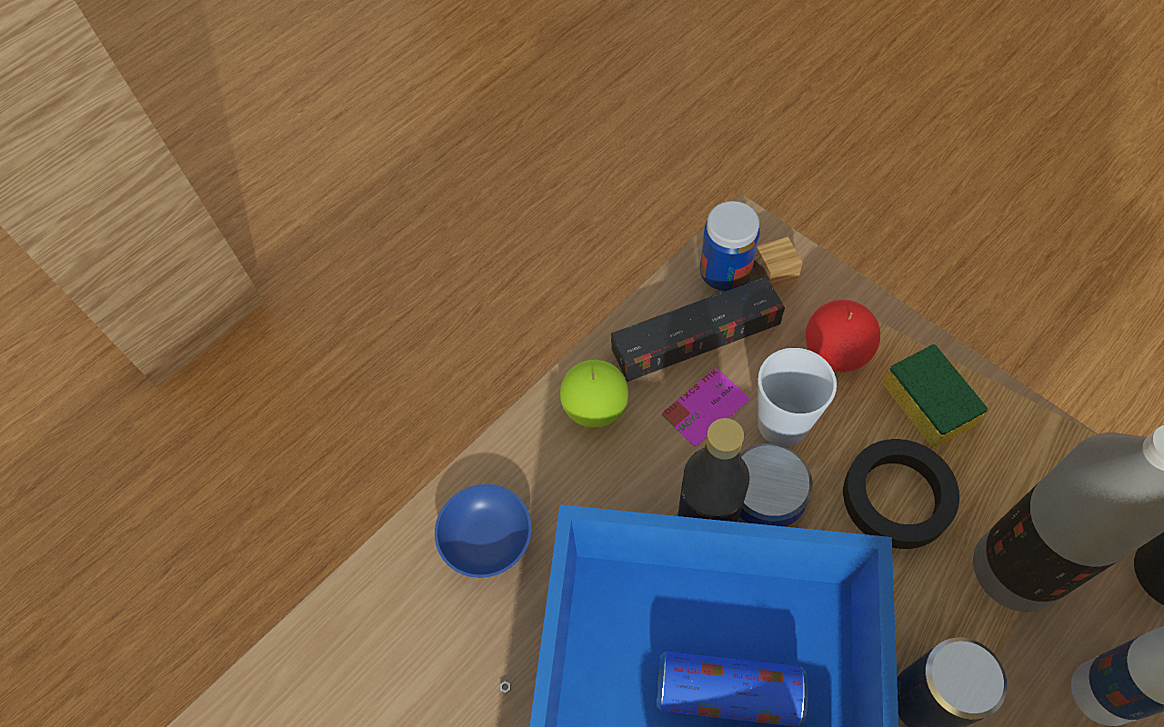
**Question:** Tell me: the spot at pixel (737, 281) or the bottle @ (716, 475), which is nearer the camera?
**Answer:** the bottle @ (716, 475)

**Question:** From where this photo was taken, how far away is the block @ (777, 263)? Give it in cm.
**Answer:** 109.2 centimetres

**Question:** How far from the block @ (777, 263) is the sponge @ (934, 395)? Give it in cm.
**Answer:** 22.8 centimetres

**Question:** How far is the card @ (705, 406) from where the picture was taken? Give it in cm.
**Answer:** 105.2 centimetres

